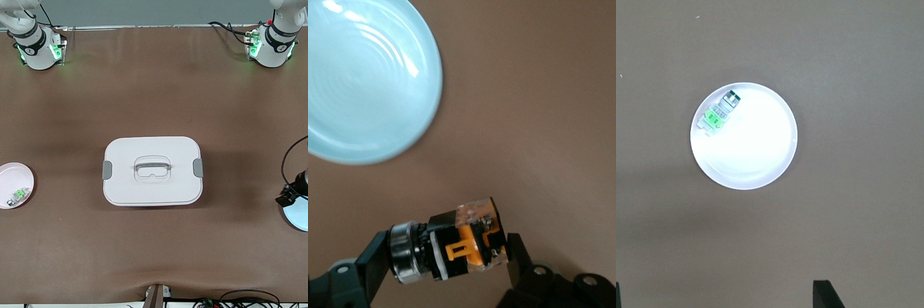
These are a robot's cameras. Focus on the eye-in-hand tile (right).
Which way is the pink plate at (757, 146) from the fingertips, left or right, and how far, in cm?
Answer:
right: 4.9
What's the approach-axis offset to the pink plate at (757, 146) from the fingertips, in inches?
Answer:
16.7
